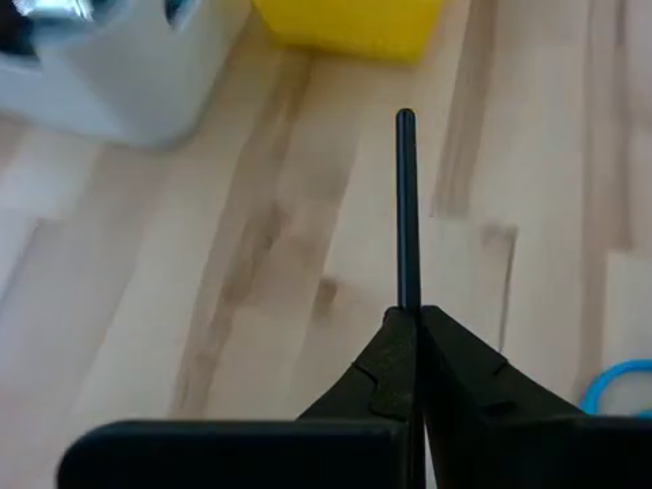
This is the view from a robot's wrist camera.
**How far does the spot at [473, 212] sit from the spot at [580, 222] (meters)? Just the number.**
0.056

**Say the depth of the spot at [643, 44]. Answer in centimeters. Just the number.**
25.3

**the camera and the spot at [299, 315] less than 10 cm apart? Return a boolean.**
False

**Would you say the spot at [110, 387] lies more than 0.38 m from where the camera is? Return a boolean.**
False

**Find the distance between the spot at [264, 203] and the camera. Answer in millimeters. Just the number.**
233

